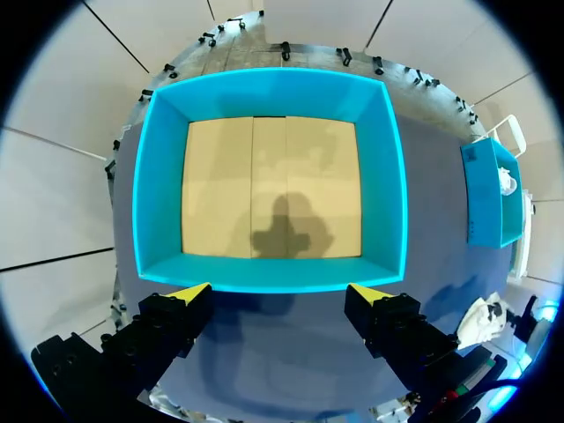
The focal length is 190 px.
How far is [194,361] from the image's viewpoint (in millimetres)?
342

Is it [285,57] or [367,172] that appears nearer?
[367,172]

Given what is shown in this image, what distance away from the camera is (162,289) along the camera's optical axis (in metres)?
0.341

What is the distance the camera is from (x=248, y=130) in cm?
33.8

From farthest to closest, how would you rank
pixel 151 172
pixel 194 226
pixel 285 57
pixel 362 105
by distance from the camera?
1. pixel 285 57
2. pixel 194 226
3. pixel 362 105
4. pixel 151 172

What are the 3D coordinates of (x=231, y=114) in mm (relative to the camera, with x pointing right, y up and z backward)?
(-98, 203, -323)

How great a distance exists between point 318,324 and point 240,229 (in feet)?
0.848

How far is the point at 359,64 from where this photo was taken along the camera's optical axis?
1139 mm

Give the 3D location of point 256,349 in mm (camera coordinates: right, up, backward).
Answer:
(-56, -304, -342)

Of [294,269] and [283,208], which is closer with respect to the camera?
[294,269]

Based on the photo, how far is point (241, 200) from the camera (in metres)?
0.339

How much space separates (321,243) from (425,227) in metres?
0.269

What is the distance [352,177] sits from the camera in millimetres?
340

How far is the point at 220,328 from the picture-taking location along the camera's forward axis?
0.342 metres

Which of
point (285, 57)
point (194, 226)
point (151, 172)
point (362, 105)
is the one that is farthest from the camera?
point (285, 57)

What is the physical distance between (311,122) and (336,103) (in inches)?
2.79

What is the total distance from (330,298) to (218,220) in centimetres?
26.9

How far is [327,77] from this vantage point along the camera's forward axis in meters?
0.213

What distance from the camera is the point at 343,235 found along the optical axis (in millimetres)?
340

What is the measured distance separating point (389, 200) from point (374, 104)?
0.162 metres

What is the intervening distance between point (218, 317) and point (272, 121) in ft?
1.390

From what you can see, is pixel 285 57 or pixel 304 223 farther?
pixel 285 57

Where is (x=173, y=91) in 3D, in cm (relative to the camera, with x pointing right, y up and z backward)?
(-17.6, 20.4, -21.7)
